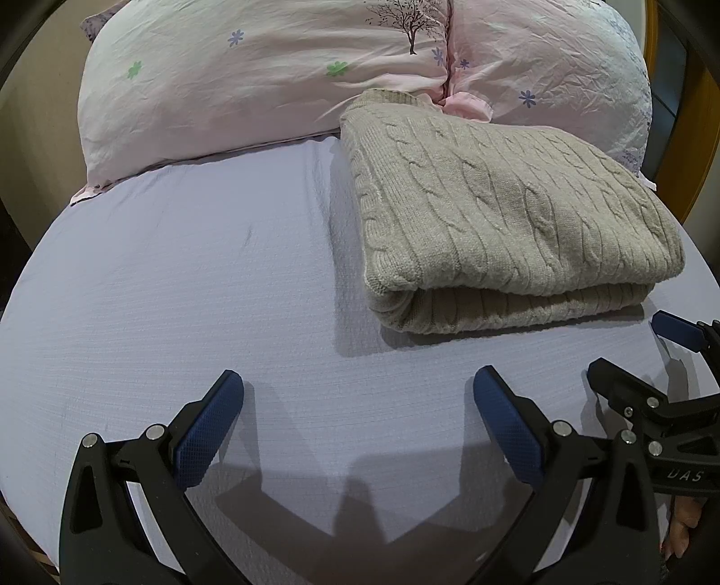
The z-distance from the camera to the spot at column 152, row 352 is 11.7 centimeters.
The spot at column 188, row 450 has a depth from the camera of 6.1 centimeters.
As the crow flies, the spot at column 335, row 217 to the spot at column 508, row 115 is 28.7 centimeters.
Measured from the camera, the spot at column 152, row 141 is 21.7 centimeters away.
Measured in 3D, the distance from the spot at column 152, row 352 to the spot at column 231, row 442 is 6.8 centimeters.
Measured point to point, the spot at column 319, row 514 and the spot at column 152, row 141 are 36.7 centimeters apart.
